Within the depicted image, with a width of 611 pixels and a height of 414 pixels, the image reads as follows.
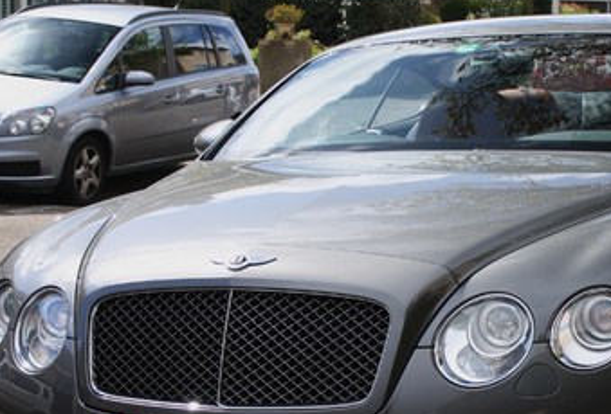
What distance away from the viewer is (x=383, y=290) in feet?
11.9

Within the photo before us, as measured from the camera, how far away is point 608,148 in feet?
15.8

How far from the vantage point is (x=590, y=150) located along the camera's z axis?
189 inches

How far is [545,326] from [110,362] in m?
1.02

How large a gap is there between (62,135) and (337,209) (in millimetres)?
10122

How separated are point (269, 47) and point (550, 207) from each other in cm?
2310

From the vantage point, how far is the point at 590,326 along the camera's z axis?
142 inches

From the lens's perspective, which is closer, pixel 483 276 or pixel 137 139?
pixel 483 276

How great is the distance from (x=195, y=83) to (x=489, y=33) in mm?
10428

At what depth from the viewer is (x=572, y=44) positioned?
5.28 m

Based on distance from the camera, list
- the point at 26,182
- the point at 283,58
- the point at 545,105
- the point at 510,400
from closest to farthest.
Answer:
the point at 510,400 < the point at 545,105 < the point at 26,182 < the point at 283,58

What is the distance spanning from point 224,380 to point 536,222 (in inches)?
34.5

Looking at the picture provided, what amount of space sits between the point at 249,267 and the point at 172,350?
0.26 meters

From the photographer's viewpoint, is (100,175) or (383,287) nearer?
(383,287)

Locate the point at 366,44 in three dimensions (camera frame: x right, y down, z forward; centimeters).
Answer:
(22, -58, 580)

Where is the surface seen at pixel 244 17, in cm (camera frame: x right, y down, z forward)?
(-158, -492, 4218)

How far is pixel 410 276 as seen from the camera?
12.0 feet

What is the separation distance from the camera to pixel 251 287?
3.70m

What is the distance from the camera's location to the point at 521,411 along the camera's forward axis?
11.4 ft

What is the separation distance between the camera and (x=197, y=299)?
148 inches

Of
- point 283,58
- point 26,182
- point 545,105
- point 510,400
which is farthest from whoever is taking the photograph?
point 283,58

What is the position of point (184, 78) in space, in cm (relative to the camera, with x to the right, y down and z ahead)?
(-116, -124, 1571)

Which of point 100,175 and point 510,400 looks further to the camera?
point 100,175
